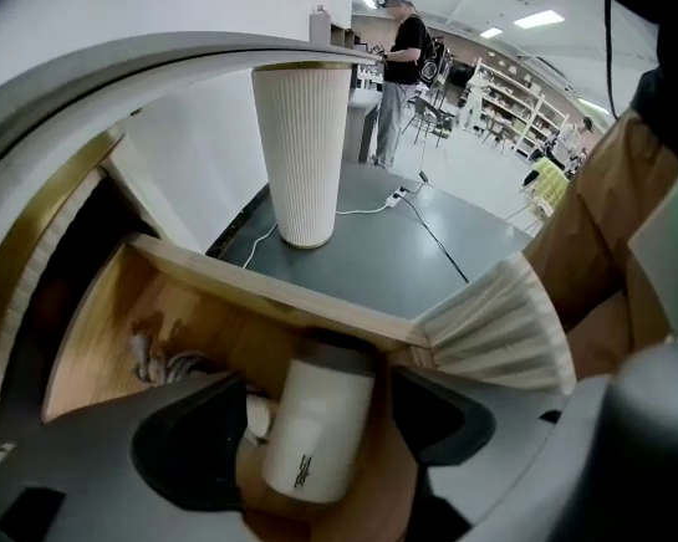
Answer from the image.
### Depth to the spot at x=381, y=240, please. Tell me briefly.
Maybe 937 mm.

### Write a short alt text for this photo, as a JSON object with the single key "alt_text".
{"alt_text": "A gripper reaches into an open wooden drawer holding a white container with a dark top, with a person standing in the room beyond."}

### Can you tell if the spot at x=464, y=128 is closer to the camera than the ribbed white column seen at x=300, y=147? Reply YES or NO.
NO

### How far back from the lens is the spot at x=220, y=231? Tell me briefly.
The depth is 789 mm.

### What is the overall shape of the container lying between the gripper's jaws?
Cylindrical

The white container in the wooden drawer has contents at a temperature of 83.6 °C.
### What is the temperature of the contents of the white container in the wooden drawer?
The contents of the white container are at 83.6 °C.

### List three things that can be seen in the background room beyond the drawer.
A person, shelves, ceiling lights

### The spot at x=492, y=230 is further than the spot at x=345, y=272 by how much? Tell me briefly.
I'd say 270 mm.

